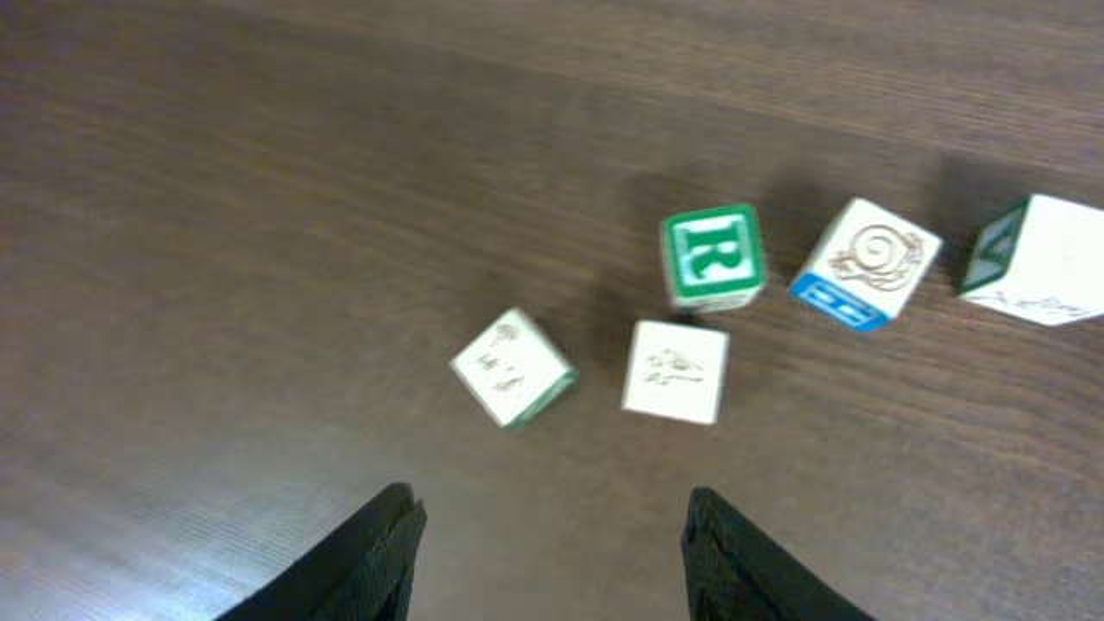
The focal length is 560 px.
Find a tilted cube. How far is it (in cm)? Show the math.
Location: (514, 366)
Edges: (478, 400), (547, 340)
Apparent span = sqrt((547 - 478)**2 + (400 - 340)**2) = 91 px
True span ~ 3.2 cm
Distance = focal length * true span / apparent span = 560 * 3.2 / 91 = 19.7 cm
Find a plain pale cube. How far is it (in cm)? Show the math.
Location: (678, 373)
Edges: (629, 364), (724, 380)
Apparent span = sqrt((724 - 629)**2 + (380 - 364)**2) = 96 px
True span ~ 3.1 cm
Distance = focal length * true span / apparent span = 560 * 3.1 / 96 = 18.1 cm
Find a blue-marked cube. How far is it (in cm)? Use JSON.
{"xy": [866, 261], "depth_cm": 18.1}
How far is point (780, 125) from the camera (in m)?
0.23
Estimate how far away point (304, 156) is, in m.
0.27
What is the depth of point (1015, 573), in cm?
18.3
